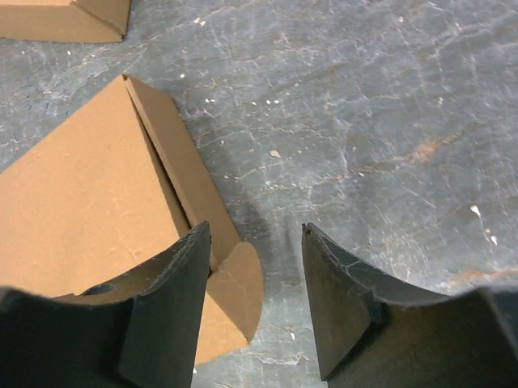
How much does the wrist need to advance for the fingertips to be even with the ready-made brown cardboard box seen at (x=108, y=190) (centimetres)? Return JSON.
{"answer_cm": 7.5}
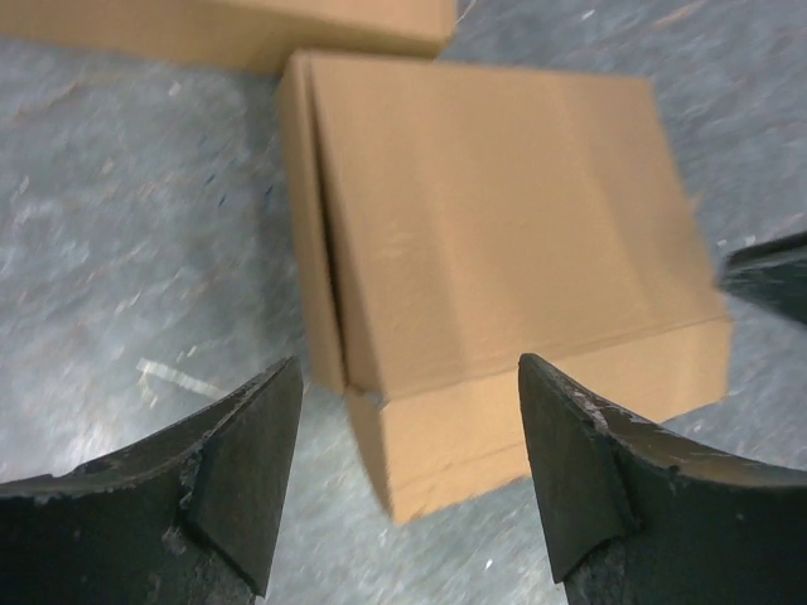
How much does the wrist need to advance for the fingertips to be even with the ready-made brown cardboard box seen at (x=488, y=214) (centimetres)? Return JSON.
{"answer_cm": 12.6}
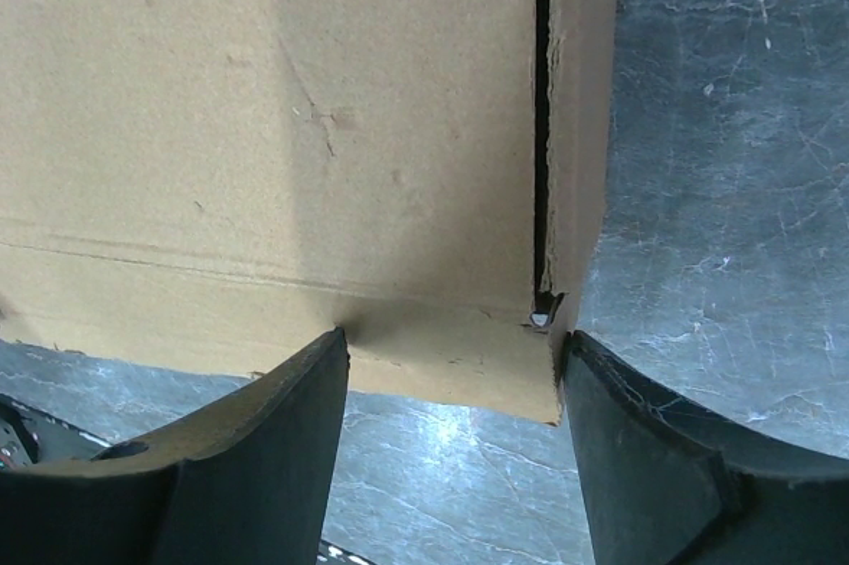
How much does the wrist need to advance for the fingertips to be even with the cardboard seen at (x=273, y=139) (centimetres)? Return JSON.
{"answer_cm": 2.1}
